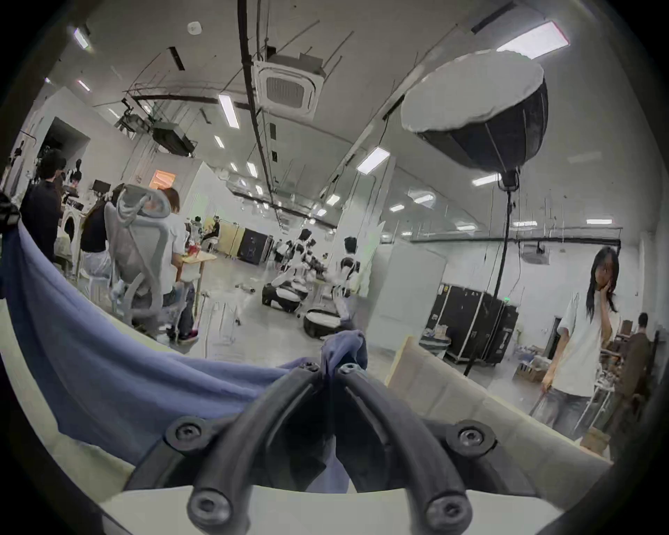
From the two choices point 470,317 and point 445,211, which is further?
point 445,211

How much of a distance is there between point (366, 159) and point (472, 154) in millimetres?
3566

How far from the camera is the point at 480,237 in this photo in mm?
5714

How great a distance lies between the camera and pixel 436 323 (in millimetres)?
3816

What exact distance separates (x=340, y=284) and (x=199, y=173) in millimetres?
5968

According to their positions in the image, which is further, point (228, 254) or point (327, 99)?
point (228, 254)

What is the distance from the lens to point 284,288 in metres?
3.644

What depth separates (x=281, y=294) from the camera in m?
3.343

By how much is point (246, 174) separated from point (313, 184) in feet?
8.846

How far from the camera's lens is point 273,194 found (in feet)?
23.258

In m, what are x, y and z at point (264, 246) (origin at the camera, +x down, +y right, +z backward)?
(-0.772, -2.481, -6.715)

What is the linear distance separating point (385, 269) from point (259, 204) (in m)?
6.066

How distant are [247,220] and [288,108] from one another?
496.3 cm

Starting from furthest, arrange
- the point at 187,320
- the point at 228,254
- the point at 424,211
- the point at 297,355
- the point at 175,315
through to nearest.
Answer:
the point at 424,211 > the point at 228,254 > the point at 297,355 > the point at 187,320 > the point at 175,315

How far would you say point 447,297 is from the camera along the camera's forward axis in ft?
12.533

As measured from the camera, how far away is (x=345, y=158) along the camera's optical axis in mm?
5223

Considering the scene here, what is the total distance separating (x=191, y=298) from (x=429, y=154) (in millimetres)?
5855

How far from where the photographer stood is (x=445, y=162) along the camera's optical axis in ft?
14.715

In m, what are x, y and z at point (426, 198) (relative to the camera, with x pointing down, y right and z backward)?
(-2.596, 3.412, -6.578)

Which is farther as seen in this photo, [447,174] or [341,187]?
[341,187]

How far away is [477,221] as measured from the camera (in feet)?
20.862

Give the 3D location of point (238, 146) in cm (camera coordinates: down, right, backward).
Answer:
(-427.6, -335.4, -559.6)

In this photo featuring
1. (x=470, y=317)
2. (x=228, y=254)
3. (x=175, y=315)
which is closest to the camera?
(x=175, y=315)
